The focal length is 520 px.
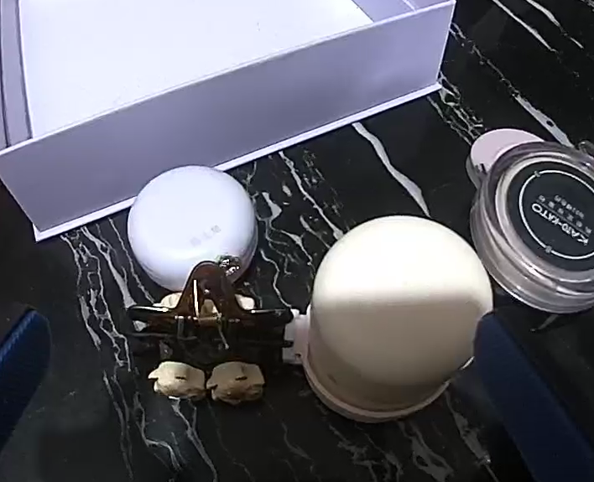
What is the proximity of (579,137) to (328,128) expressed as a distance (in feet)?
0.471

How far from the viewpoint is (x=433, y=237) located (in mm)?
149

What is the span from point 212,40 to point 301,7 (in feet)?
0.208

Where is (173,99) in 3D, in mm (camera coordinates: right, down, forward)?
(-48, -55, 192)

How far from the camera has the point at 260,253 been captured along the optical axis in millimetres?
221

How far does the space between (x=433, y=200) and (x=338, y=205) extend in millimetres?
45

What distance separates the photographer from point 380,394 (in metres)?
0.148

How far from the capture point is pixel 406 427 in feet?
0.606

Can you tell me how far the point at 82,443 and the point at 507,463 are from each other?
6.41 inches

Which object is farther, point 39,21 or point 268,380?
point 39,21

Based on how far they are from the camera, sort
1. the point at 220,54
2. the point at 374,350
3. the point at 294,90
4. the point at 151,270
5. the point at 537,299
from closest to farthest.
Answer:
1. the point at 374,350
2. the point at 537,299
3. the point at 151,270
4. the point at 294,90
5. the point at 220,54

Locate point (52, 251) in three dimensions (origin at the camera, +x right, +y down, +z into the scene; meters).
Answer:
(-0.112, 0.008, 0.219)

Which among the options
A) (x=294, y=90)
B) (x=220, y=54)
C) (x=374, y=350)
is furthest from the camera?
(x=220, y=54)

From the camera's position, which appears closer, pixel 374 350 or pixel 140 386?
pixel 374 350

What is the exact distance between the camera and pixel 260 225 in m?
0.229

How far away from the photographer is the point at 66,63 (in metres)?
0.278

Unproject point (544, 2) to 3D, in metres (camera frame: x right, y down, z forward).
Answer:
(0.185, -0.166, 0.316)

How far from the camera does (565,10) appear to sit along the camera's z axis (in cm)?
31.4

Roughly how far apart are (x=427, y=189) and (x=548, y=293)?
0.305ft

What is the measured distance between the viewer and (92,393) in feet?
0.621

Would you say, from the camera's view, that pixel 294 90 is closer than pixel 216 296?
No

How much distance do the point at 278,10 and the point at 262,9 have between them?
0.034 feet

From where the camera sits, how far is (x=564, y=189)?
0.174 meters
